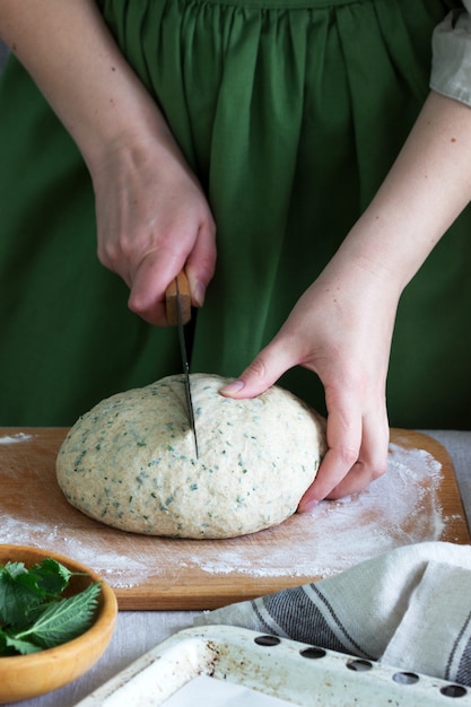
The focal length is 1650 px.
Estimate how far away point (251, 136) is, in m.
1.44
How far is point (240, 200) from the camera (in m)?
1.45
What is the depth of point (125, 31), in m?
1.46
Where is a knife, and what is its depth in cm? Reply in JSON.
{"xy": [179, 320], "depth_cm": 133.1}
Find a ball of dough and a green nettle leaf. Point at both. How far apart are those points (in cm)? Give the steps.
Ball of dough: pixel (167, 469), depth ≈ 124.7 cm
Green nettle leaf: pixel (63, 619), depth ≈ 102.2 cm
Gap across the image ≈ 9.5 cm
Depth gap = 124.7 − 102.2 = 22.5 cm
Distance = √(gap across the image² + depth gap²) = √(9.5² + 22.5²) = 24.4 cm
